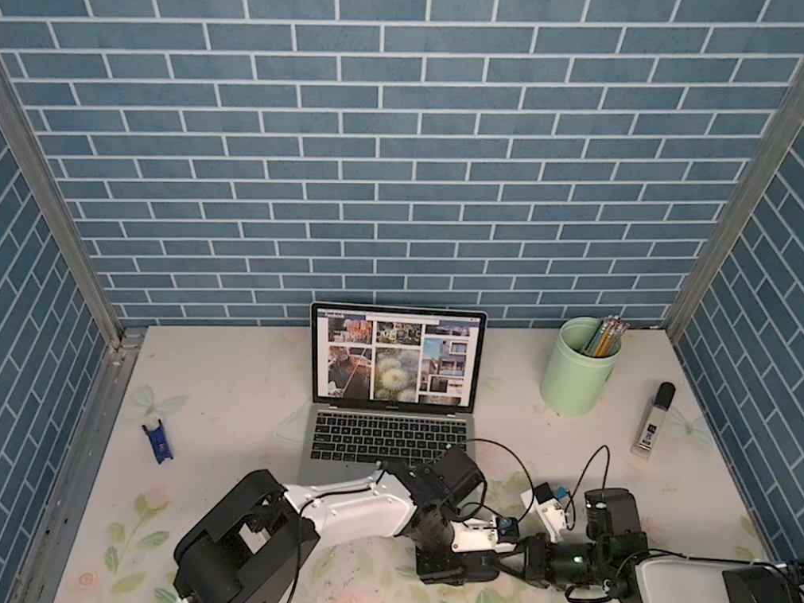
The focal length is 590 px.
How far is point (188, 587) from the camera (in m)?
0.552
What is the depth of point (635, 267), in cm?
114.4
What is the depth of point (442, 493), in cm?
74.4
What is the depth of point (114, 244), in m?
1.100
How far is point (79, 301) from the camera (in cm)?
115.2
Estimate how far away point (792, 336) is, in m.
0.917
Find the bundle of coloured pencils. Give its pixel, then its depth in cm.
(605, 340), 100.6 cm
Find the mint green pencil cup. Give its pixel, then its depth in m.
(574, 383), 1.059 m
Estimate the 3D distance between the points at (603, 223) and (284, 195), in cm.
57.9
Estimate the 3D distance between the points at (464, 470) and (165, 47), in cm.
72.8
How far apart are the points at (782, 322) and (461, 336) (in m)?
0.510
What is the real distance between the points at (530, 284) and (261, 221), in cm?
54.1
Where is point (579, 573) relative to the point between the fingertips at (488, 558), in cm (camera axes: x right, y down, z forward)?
10.3, -0.8, -9.5
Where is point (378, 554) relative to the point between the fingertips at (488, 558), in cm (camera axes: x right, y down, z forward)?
-16.7, 0.2, 3.3
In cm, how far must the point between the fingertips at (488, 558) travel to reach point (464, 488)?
18.1
